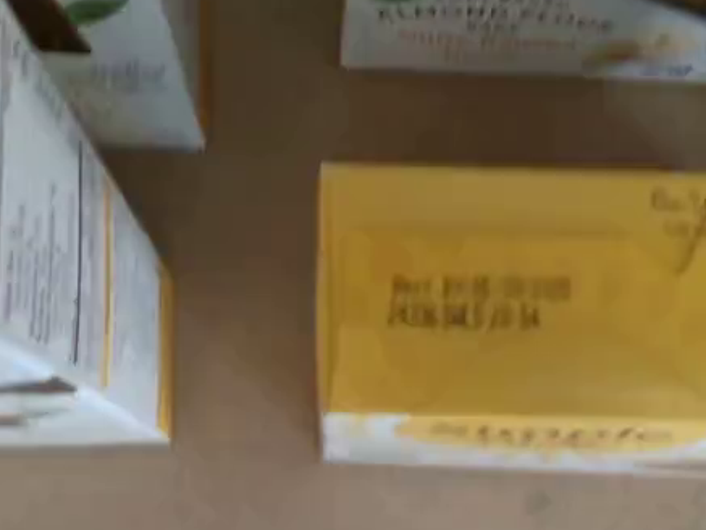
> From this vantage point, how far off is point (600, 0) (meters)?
0.291 m
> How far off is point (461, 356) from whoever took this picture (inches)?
6.5 in
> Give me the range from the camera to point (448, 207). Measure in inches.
6.8 in
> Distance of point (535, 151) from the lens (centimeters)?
32.4 cm
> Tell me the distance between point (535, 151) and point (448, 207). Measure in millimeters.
159 mm
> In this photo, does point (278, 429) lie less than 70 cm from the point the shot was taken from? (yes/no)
Yes
